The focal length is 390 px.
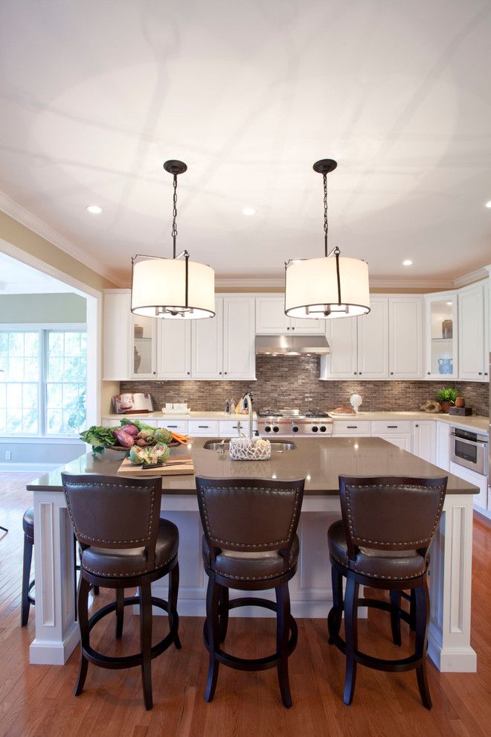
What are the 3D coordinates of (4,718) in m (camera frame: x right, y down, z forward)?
(-1.00, 1.46, 1.64)

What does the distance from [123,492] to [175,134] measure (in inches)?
71.9

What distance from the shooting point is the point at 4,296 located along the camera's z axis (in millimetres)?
5844

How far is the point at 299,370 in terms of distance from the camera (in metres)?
5.43

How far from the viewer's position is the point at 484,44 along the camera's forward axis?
5.03ft

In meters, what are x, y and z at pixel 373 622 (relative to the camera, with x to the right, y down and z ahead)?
(0.74, 1.47, 2.28)

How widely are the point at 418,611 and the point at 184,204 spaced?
9.54ft

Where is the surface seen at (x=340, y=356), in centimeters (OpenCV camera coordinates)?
(123, -15, 512)

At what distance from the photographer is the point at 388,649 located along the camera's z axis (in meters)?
2.05

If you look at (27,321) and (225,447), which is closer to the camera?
(225,447)

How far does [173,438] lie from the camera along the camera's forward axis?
107 inches

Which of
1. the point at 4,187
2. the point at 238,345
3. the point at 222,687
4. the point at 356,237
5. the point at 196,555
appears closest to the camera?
the point at 222,687

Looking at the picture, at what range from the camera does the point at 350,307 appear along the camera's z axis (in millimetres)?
2324

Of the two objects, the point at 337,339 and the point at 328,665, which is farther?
the point at 337,339

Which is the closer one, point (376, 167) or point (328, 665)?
point (328, 665)

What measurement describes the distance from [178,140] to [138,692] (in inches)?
108

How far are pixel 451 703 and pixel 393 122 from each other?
2734mm

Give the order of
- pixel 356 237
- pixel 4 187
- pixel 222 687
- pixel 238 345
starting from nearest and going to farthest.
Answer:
pixel 222 687 → pixel 4 187 → pixel 356 237 → pixel 238 345

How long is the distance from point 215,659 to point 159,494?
2.56 feet

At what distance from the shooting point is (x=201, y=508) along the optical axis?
5.36ft

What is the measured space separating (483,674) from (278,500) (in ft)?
4.64

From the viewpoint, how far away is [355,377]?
16.8 ft

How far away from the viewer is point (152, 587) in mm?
2309
